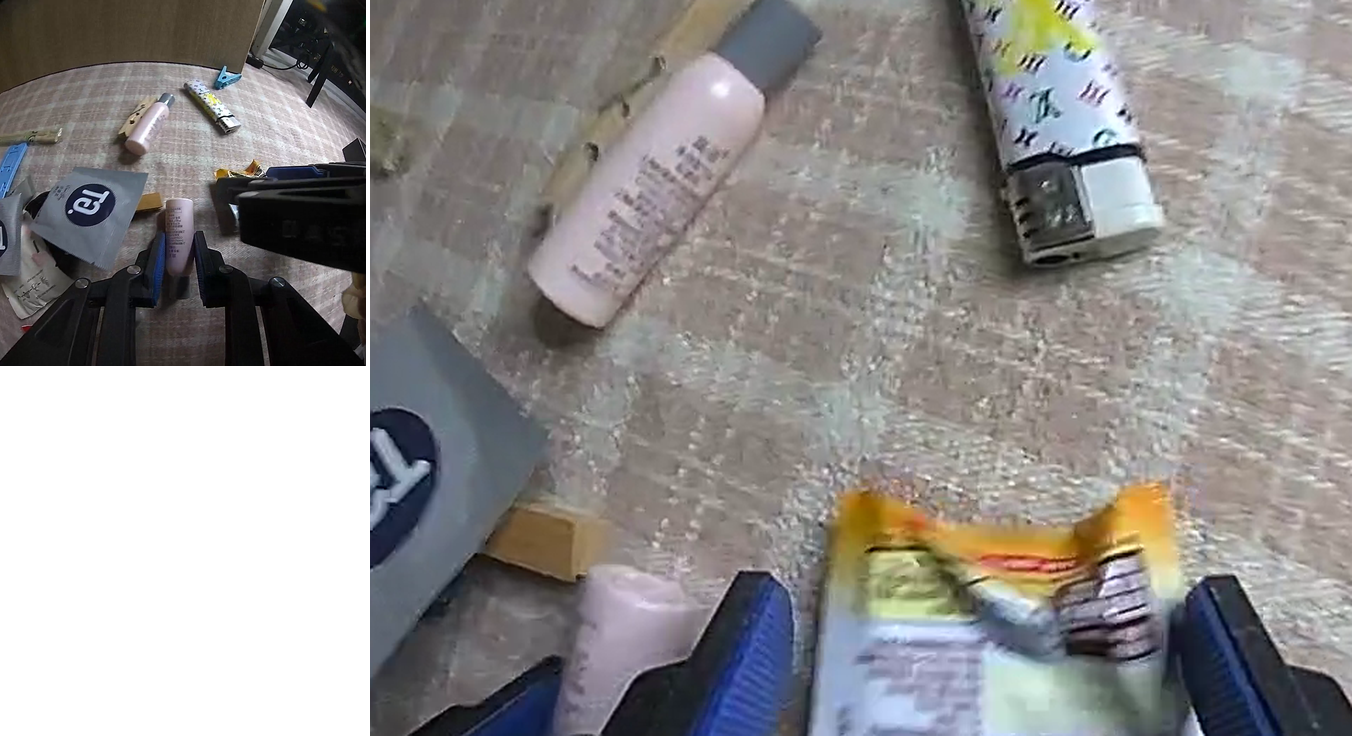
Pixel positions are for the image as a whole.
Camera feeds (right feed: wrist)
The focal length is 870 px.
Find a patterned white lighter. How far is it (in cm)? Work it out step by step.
Position in the image: (1047, 76)
Edge pixels: (977, 85), (1108, 49)
Size in the image = √((1108 − 977)² + (85 − 49)²) = 136 px
Real size ≈ 2.3 cm
Distance = focal length × real size ÷ size in the image = 870 × 2.3 ÷ 136 = 14.7 cm
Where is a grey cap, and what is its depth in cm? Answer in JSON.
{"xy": [769, 40], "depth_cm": 15.8}
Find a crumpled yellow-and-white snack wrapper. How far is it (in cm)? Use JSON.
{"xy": [1004, 668], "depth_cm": 12.7}
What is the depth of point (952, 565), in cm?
13.2
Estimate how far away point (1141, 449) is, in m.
0.137
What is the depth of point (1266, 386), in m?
0.135
